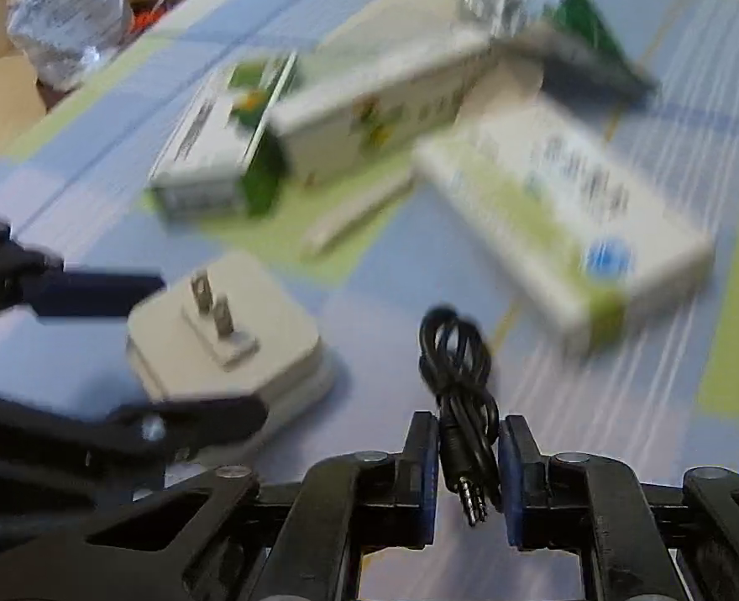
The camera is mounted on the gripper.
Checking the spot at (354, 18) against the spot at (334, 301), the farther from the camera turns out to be the spot at (354, 18).
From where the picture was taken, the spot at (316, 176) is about thirty centimetres away.
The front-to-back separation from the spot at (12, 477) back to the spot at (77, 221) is twenty-two centimetres.
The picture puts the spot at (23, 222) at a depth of thirty-five centimetres.
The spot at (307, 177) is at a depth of thirty centimetres.
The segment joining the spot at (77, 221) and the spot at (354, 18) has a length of twenty-four centimetres.
